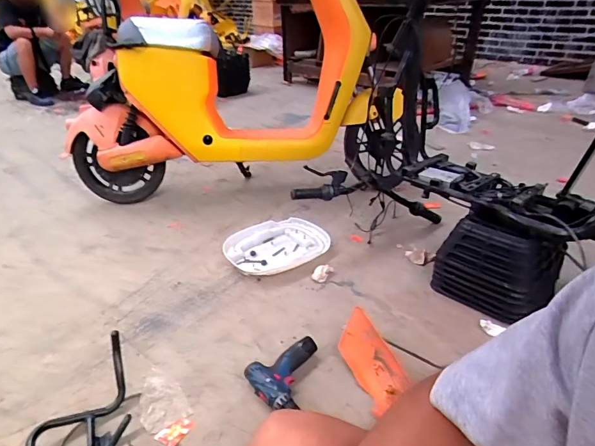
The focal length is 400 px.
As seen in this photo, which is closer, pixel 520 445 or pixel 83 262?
pixel 520 445

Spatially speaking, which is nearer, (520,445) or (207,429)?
(520,445)

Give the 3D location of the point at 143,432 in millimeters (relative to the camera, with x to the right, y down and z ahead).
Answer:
(-319, 434, 781)

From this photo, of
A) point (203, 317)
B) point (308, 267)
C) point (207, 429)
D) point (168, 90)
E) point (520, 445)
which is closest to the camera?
point (520, 445)

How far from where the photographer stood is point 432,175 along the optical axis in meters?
1.142

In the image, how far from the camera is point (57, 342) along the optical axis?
0.996 m

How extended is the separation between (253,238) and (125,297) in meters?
0.446

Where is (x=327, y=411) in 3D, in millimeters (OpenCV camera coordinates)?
(63, 404, 831)

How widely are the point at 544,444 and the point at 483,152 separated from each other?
203.8 centimetres

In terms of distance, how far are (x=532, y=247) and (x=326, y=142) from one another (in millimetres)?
791

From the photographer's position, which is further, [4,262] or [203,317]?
[4,262]

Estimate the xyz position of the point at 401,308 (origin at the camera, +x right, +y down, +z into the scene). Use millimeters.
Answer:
(290, 240, 1112)

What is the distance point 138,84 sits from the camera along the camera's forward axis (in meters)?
1.383

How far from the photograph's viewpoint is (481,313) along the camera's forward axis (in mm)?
1061

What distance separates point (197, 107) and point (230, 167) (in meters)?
0.441

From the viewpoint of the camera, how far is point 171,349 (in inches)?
38.49

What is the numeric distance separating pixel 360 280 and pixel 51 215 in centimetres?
126.7

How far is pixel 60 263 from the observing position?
4.218 feet

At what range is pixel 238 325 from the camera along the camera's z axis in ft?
3.412

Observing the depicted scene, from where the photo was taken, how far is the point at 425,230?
4.746 feet

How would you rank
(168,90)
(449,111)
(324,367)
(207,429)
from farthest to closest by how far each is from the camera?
(449,111) > (168,90) > (324,367) > (207,429)

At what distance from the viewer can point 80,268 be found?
4.135ft

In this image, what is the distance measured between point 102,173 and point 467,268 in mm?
1371
